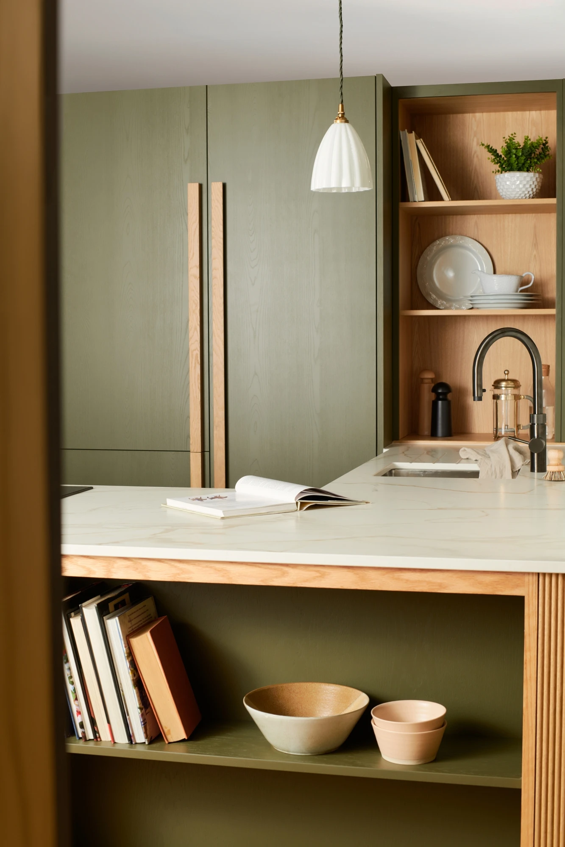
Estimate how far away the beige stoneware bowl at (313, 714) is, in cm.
151.4
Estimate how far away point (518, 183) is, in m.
3.17
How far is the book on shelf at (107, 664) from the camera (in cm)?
156.2
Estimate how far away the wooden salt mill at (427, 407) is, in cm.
345.1
